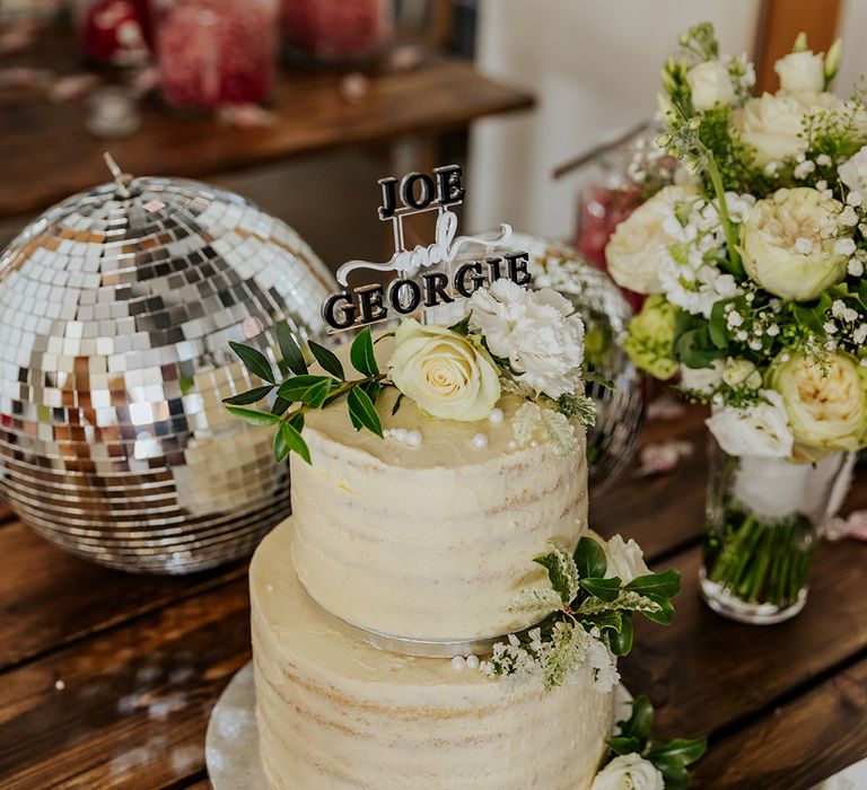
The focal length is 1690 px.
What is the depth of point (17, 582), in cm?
131.8
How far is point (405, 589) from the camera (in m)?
1.007
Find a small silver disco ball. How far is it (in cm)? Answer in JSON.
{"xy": [598, 351], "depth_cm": 129.9}
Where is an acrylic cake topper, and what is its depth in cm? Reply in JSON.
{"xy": [421, 260], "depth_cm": 103.3}
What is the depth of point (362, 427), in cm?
99.7
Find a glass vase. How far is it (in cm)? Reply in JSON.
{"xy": [765, 532], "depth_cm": 125.6}
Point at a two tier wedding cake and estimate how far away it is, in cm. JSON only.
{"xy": [440, 553], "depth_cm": 99.2}
